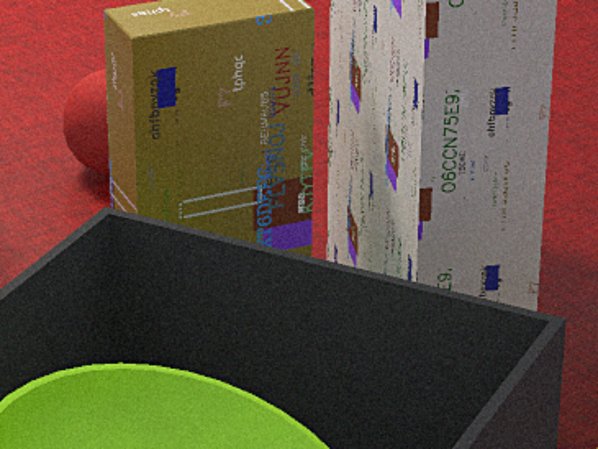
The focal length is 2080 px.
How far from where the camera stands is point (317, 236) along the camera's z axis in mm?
1196

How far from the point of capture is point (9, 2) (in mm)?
1516

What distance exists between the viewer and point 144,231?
0.846 meters

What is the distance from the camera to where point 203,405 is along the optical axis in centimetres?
78.0

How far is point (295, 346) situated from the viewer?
0.836m

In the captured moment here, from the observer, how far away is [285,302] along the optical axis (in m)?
0.829

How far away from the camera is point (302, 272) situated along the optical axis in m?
0.819

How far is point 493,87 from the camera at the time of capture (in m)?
0.882

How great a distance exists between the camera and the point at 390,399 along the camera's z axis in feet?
2.708

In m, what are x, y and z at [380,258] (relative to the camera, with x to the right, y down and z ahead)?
(0.039, 0.016, 0.996)
